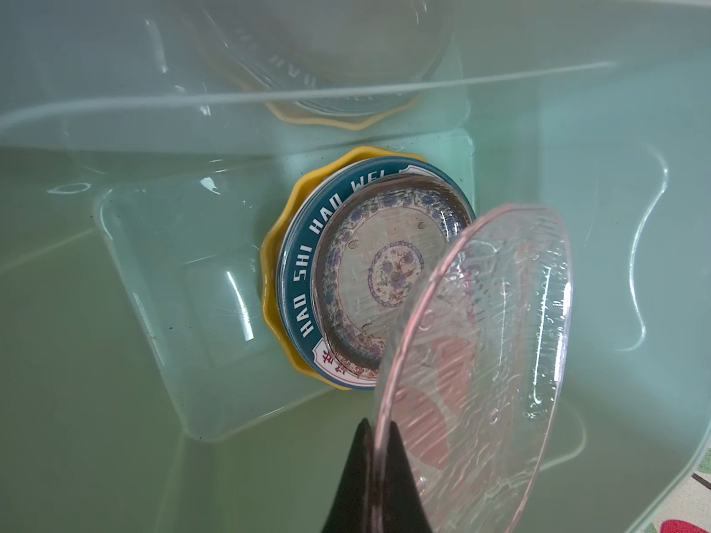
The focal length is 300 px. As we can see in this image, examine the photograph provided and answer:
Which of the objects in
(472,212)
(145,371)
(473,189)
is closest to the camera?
(145,371)

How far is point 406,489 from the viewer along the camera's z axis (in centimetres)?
6.5

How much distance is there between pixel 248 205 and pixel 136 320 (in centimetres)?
10.7

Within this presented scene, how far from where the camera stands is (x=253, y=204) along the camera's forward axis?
0.23 metres

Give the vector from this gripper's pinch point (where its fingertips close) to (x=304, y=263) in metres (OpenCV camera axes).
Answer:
(-0.040, -0.051, 0.118)

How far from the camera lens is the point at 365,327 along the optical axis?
0.814 feet

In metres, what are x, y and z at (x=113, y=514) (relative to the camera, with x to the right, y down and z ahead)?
(-0.116, 0.112, 0.154)

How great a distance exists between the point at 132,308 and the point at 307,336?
0.12 m

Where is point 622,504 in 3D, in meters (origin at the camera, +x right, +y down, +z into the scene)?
(0.160, 0.133, 0.171)

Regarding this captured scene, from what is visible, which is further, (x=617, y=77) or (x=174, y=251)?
(x=174, y=251)

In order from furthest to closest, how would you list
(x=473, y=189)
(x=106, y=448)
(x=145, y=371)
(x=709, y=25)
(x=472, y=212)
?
(x=473, y=189)
(x=472, y=212)
(x=145, y=371)
(x=106, y=448)
(x=709, y=25)

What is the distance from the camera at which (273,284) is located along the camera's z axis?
0.22m

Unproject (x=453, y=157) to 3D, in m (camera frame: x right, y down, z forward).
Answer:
(0.096, -0.099, 0.283)

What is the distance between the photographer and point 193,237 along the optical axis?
0.22 meters

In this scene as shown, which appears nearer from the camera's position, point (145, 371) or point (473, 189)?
point (145, 371)

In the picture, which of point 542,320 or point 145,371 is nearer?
point 542,320

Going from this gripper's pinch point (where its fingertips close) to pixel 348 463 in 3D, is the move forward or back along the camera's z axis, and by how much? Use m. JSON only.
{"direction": "back", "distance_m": 0.021}

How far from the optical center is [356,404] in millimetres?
271

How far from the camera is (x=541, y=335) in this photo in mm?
173

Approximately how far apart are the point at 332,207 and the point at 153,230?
0.12 metres

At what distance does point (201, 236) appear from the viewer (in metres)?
0.22

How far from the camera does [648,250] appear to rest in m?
0.19

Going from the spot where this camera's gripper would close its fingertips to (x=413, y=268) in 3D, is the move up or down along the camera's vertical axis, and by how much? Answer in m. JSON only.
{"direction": "up", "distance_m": 0.048}

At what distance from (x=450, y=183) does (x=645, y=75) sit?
0.12m

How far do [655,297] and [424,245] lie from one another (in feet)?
0.53

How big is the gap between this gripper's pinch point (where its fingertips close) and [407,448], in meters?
0.04
